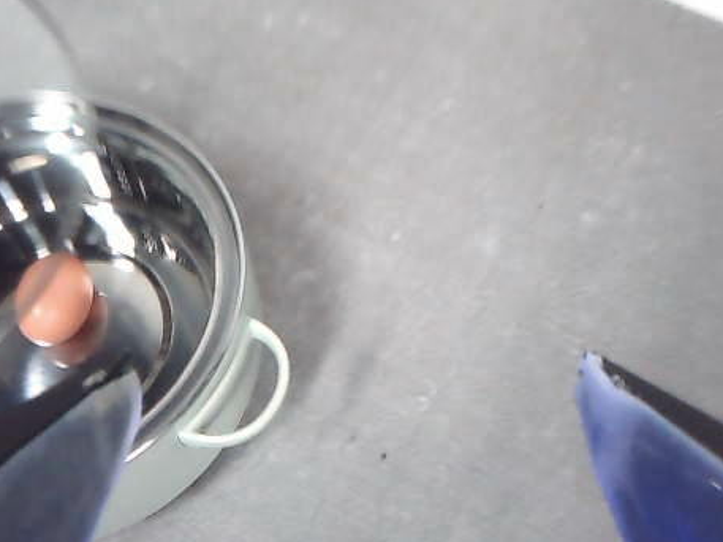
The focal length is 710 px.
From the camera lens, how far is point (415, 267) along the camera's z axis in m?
0.55

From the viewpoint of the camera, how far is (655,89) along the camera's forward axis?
0.64 m

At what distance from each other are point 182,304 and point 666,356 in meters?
0.35

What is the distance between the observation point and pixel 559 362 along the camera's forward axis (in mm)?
525

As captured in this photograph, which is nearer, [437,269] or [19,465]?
[19,465]

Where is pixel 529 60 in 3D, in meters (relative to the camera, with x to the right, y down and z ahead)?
(0.154, -0.194, 0.648)

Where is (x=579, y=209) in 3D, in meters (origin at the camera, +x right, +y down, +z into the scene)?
(0.179, -0.051, 0.583)

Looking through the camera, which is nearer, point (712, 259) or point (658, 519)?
point (658, 519)

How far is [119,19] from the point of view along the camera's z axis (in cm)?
63.1

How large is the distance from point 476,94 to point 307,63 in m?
0.15

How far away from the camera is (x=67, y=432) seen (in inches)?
3.28

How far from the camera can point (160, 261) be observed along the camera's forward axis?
487 mm

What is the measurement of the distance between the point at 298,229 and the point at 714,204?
34.6 cm

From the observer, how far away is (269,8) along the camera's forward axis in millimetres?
650

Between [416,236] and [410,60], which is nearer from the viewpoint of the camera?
[416,236]

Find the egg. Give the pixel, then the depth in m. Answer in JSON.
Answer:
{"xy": [56, 299], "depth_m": 0.422}

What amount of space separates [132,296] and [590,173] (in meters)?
0.38

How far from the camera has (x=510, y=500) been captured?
0.268 feet
